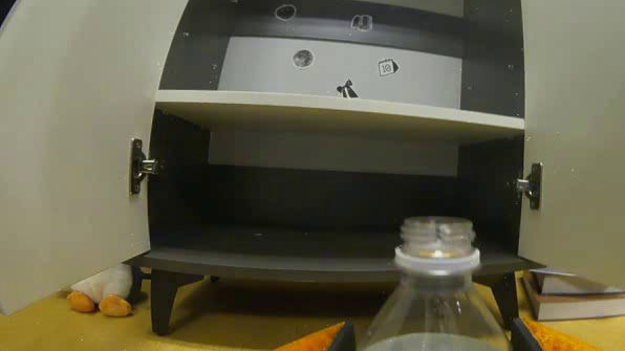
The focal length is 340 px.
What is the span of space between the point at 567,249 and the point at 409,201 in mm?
352

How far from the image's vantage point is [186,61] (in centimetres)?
42.6

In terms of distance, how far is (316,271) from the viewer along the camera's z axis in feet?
1.135

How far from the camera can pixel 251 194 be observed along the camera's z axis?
2.002ft

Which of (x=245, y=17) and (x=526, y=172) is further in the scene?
(x=245, y=17)

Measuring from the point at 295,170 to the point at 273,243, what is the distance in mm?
182

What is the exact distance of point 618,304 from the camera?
0.317 metres

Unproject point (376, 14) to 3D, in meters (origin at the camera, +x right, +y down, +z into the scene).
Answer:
(0.100, -0.364, 0.602)

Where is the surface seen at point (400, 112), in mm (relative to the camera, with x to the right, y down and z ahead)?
(90, -76, 348)

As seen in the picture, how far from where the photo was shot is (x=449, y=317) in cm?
10.5

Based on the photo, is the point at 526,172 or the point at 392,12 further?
the point at 392,12

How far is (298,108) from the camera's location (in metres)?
0.356

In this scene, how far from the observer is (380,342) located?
0.377 feet

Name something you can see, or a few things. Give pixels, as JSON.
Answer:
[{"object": "white plush toy", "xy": [101, 287]}]

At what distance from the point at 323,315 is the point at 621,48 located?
53.6 centimetres

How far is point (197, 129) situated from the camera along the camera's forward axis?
53.5cm

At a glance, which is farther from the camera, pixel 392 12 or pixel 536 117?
pixel 392 12

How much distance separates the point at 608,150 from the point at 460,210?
0.355m
